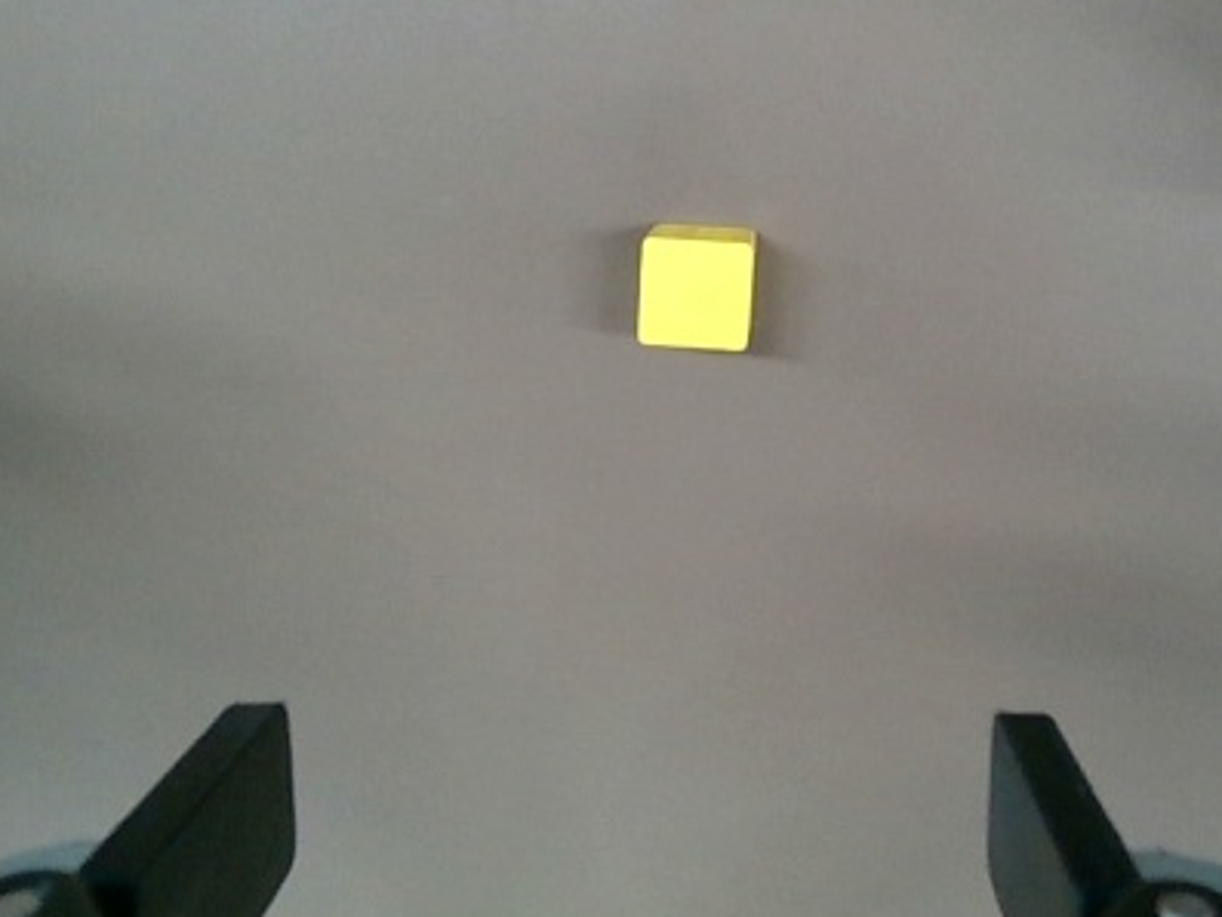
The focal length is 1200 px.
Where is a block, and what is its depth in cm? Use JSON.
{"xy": [694, 287], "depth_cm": 53.2}
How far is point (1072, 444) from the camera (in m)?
0.59
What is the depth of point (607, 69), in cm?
56.4
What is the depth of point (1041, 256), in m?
0.57
